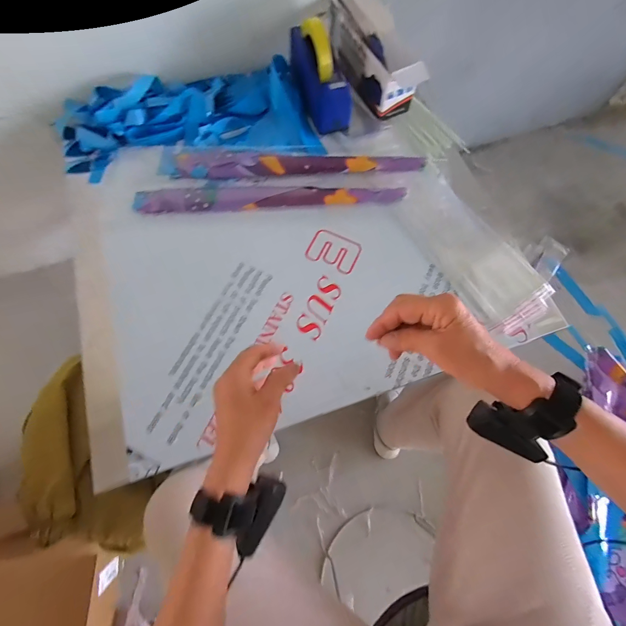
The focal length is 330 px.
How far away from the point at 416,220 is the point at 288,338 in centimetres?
32.6

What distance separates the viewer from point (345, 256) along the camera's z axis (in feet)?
1.963

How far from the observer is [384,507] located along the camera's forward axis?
0.842m

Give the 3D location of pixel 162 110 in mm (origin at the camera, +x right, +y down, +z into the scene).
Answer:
(-309, -416, 674)

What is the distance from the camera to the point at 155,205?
62.4 cm

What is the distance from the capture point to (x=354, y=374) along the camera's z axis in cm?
52.5

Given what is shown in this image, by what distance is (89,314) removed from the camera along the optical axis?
20.94 inches

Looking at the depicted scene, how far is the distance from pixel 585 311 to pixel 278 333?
3.223ft

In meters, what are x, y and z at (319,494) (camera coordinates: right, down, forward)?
(0.017, 0.469, 0.844)

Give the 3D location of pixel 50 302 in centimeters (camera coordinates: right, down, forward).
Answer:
(-99.4, -4.1, 124.3)

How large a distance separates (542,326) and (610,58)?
123.9 centimetres

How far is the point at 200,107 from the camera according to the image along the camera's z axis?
0.691 metres

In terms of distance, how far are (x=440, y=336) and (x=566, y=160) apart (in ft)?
4.168

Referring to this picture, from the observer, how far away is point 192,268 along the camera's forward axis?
0.597 m

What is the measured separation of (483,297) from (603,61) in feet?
4.099

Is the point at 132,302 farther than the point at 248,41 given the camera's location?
No

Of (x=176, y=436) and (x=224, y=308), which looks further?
(x=224, y=308)

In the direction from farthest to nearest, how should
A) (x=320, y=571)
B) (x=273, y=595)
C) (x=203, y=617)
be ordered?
(x=320, y=571) → (x=273, y=595) → (x=203, y=617)

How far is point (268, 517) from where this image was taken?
322mm

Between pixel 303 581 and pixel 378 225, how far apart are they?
56.2 cm

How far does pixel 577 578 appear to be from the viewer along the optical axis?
0.371 m

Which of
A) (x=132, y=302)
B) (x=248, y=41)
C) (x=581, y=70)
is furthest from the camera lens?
(x=581, y=70)

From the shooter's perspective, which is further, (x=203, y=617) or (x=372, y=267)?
(x=372, y=267)
